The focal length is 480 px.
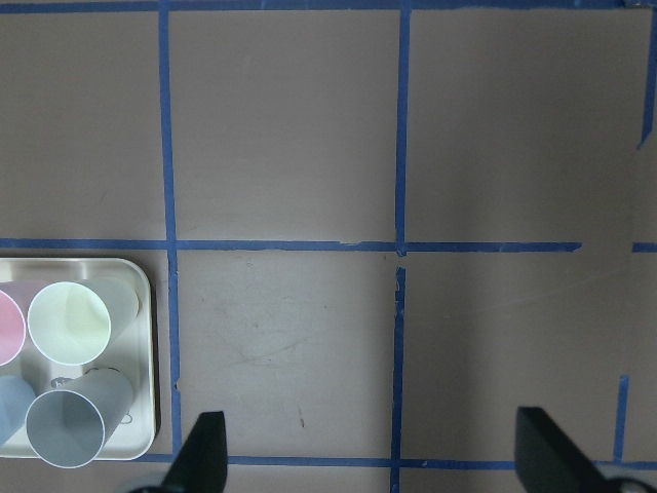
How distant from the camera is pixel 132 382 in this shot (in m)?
0.52

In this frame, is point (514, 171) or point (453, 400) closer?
point (514, 171)

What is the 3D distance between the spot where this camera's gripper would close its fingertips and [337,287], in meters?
0.34

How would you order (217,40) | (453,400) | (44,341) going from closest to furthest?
(44,341) < (217,40) < (453,400)

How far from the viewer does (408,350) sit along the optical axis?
1.668 ft

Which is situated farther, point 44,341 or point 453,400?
point 453,400

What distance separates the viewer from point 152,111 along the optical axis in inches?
19.12

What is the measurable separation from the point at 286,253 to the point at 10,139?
31.0 cm

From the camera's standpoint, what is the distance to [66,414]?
48.1 cm

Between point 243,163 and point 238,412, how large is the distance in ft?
0.88

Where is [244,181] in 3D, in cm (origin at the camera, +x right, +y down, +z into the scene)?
(-8.9, -6.9, 49.2)

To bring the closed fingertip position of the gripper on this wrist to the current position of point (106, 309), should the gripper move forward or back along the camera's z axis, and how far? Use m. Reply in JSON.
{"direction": "forward", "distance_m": 0.263}

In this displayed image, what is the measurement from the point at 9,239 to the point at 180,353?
21.7cm

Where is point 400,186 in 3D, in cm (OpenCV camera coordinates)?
(7.1, -6.4, 48.8)

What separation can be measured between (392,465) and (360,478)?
0.125ft

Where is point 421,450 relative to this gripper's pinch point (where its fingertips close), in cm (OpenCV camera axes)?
(8.6, 16.4, 36.1)

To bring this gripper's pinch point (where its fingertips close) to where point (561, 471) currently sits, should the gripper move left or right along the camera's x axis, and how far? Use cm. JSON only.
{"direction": "right", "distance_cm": 4.4}

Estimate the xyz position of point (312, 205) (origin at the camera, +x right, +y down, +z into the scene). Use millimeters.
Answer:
(-19, -44, 493)

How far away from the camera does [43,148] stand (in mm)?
493

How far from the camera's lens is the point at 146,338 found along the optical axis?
1.677 feet

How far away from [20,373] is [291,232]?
336mm

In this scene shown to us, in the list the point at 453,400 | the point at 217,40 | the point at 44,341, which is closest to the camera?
the point at 44,341

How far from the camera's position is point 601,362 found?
0.50 meters

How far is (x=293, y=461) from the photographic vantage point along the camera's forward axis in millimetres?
527

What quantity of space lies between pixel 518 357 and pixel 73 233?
0.49 meters

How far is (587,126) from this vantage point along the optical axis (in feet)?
1.56
